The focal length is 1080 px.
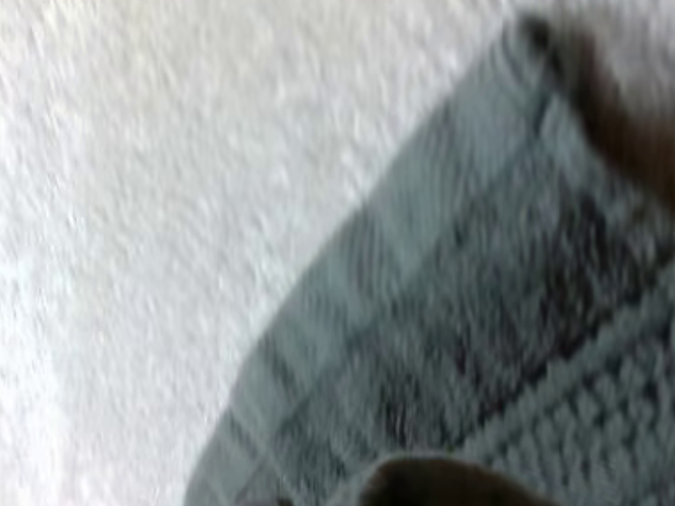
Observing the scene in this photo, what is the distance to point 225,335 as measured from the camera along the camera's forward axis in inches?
10.42

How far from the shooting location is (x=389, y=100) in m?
0.19

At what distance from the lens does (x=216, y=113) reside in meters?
0.23

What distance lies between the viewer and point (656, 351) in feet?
0.52

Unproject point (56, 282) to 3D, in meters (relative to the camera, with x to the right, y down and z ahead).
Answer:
(-0.093, 0.010, 0.355)

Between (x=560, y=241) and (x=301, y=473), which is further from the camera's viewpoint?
(x=301, y=473)

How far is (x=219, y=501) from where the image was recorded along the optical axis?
0.963ft

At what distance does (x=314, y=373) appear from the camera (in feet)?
0.76

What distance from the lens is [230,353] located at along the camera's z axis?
0.27 m

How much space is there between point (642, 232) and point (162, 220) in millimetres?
146

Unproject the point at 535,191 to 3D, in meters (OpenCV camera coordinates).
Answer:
(0.030, -0.009, 0.166)

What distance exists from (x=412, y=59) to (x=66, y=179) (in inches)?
6.52

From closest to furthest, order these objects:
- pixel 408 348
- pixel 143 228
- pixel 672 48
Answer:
pixel 672 48
pixel 408 348
pixel 143 228

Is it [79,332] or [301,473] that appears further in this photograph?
[79,332]

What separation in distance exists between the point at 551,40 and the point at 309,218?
0.07 m

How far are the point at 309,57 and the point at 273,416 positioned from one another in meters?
0.09

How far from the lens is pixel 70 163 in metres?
0.31

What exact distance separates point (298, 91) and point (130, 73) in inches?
2.74

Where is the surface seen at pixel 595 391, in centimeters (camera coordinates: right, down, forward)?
(4.0, 2.2, 17.0)

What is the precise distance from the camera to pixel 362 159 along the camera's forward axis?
0.20 metres

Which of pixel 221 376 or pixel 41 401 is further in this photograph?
pixel 41 401

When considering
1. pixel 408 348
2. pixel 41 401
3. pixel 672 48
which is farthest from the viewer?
pixel 41 401

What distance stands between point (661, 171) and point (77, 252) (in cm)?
21.9
